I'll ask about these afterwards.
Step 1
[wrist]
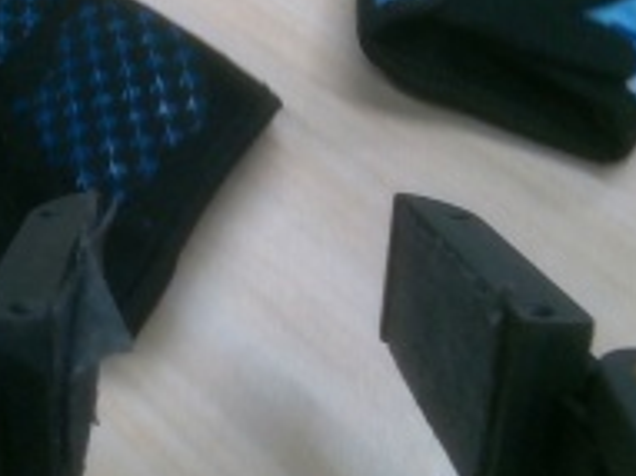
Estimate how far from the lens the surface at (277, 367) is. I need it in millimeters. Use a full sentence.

The surface at (277, 367) is at a depth of 146 millimetres.

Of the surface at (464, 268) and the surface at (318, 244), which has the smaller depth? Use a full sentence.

In the depth comparison of the surface at (464, 268) and the surface at (318, 244), the closer one is the surface at (464, 268).

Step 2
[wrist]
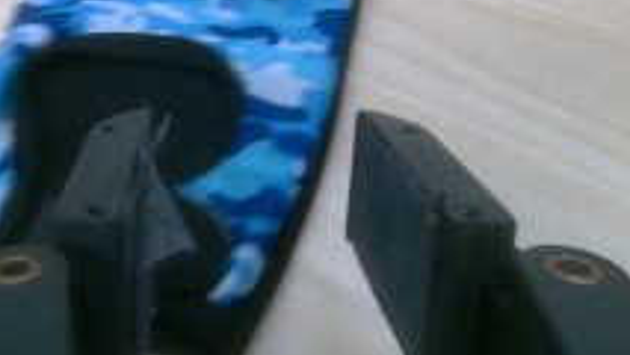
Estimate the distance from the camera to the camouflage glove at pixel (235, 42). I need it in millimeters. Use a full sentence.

The estimated depth of the camouflage glove at pixel (235, 42) from the camera is 153 millimetres.

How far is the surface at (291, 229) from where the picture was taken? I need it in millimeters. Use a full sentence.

Seen from the camera, the surface at (291, 229) lies at a depth of 140 millimetres.

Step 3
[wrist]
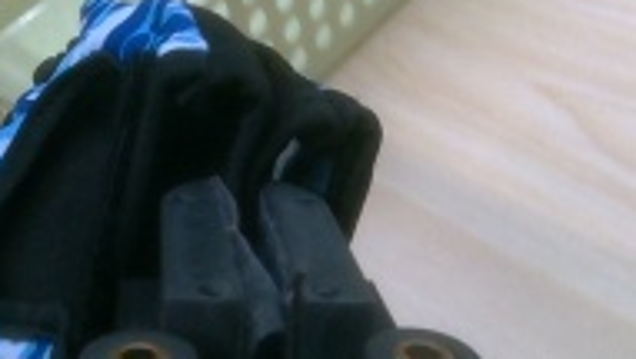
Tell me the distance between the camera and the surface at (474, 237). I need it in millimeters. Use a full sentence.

The camera is separated from the surface at (474, 237) by 260 millimetres.

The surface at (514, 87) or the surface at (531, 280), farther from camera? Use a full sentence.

Between the surface at (531, 280) and the surface at (514, 87), the one that lies farther from the camera is the surface at (514, 87).

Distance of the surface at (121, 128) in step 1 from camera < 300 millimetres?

Yes.

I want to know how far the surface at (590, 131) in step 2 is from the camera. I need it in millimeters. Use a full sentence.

The surface at (590, 131) in step 2 sits 166 millimetres from the camera.

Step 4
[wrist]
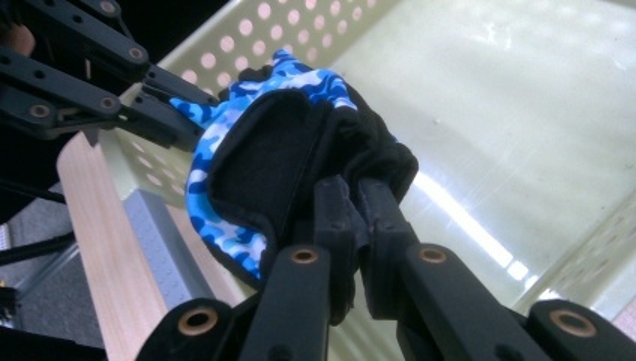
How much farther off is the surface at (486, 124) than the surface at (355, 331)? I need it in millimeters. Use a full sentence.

The depth gap between the surface at (355, 331) and the farther surface at (486, 124) is 25 millimetres.

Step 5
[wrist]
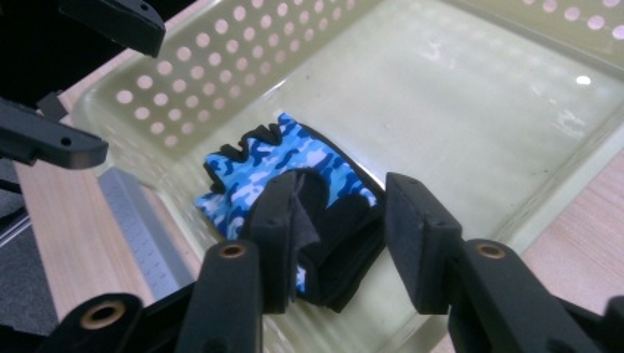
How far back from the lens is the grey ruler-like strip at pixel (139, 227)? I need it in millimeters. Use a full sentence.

The range from the camera to the grey ruler-like strip at pixel (139, 227) is 133 millimetres.

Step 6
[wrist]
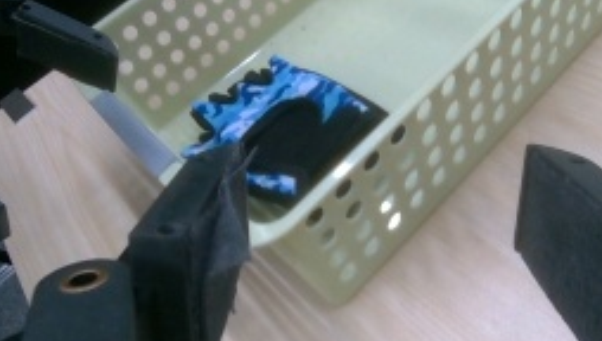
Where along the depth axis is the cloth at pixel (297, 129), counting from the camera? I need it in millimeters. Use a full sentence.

Relative to the camera, the cloth at pixel (297, 129) sits at a depth of 286 millimetres.

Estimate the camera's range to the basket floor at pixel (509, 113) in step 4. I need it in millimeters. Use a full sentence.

The basket floor at pixel (509, 113) in step 4 appears at a camera distance of 189 millimetres.

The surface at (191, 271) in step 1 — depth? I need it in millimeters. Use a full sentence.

Relative to the camera, the surface at (191, 271) in step 1 sits at a depth of 152 millimetres.

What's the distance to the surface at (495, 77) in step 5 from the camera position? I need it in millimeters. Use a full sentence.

The distance from the camera to the surface at (495, 77) in step 5 is 226 millimetres.

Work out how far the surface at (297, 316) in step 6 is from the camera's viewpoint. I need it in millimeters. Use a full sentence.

The range from the camera to the surface at (297, 316) in step 6 is 245 millimetres.

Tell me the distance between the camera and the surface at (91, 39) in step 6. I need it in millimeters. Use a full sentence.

The range from the camera to the surface at (91, 39) in step 6 is 205 millimetres.

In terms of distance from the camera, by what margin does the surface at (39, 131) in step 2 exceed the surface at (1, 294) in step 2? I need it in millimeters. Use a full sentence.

With the surface at (1, 294) in step 2 set to zero depth, the surface at (39, 131) in step 2 sits at 75 millimetres.

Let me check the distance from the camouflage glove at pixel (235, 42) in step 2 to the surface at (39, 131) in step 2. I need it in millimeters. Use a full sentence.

The Euclidean distance from the camouflage glove at pixel (235, 42) in step 2 to the surface at (39, 131) in step 2 measures 51 millimetres.

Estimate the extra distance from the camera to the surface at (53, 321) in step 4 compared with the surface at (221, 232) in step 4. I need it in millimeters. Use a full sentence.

The surface at (53, 321) in step 4 is farther from the camera than the surface at (221, 232) in step 4 by 1030 millimetres.

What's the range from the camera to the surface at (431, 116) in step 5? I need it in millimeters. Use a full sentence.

The estimated depth of the surface at (431, 116) in step 5 from the camera is 223 millimetres.

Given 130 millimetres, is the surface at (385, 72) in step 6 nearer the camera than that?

No.

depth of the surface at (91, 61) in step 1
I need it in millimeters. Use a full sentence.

The z-distance from the camera to the surface at (91, 61) in step 1 is 162 millimetres.

